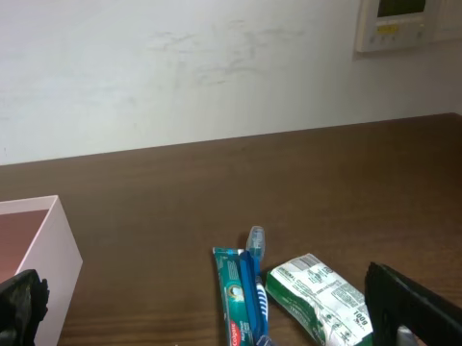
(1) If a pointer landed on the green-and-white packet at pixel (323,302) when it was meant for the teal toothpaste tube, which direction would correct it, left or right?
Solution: left
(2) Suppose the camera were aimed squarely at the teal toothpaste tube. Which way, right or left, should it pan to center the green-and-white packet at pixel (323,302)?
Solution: right
